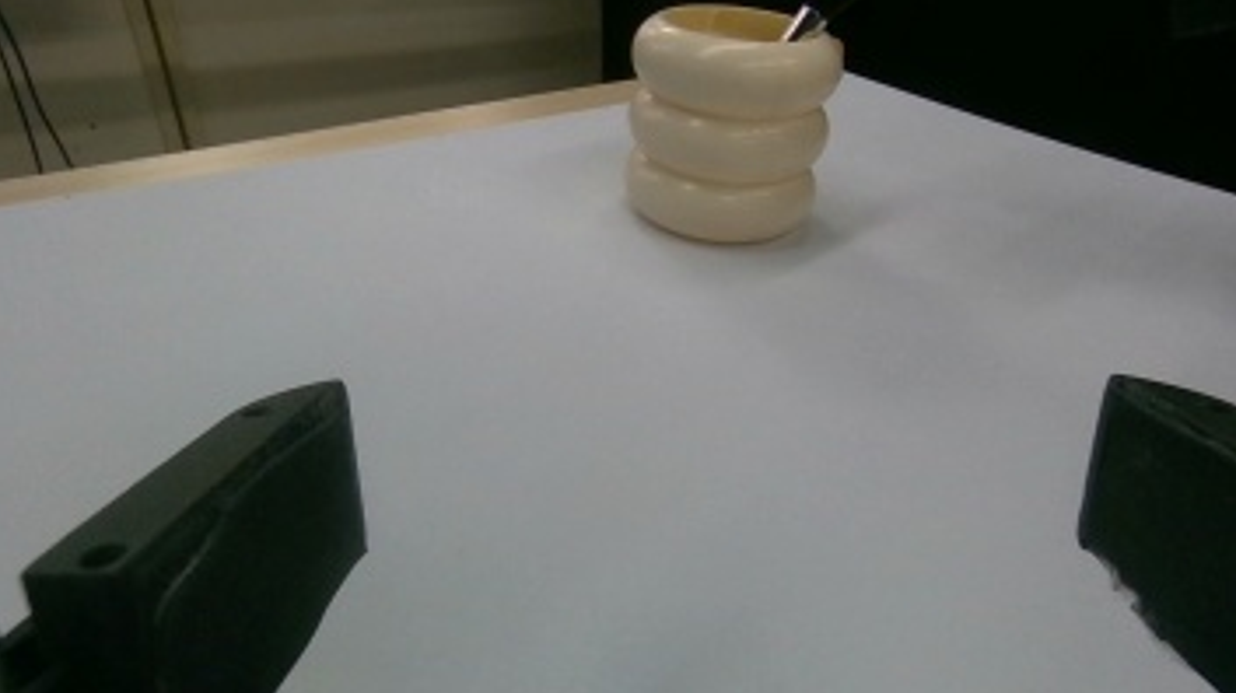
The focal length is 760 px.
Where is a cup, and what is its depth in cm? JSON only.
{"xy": [730, 124], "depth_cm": 35.4}
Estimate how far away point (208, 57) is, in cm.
136.6
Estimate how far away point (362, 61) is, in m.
1.54
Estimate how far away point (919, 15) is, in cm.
107.1
